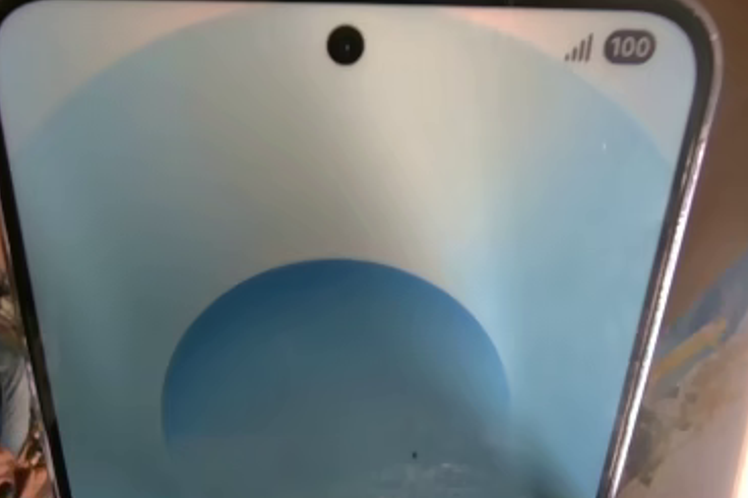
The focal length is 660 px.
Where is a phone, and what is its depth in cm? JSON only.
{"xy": [342, 181], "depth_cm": 6.7}
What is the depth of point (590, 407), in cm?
7.8
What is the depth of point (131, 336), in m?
0.07
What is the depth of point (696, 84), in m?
0.06
